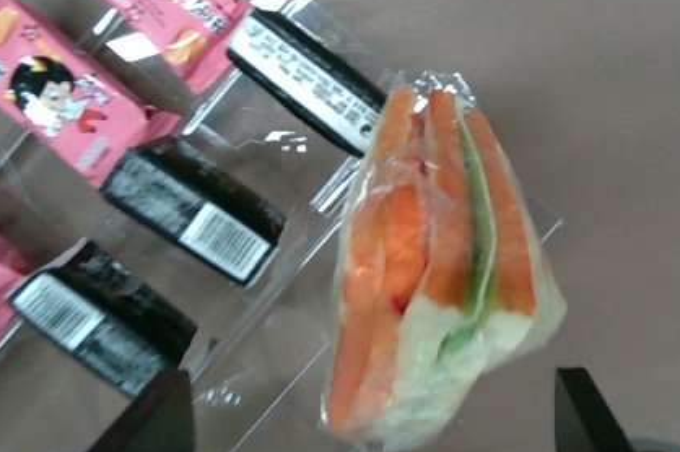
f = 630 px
### Is the sandwich right of the gripper or left of it?
right

### Give the along-axis distance from the fingertip plane to the sandwich. [centimetres]
1.5 centimeters

### Please report the up or down distance, in the wrist camera image, between the gripper's pointing line and the sandwich. [centimetres]
2.5 centimeters up

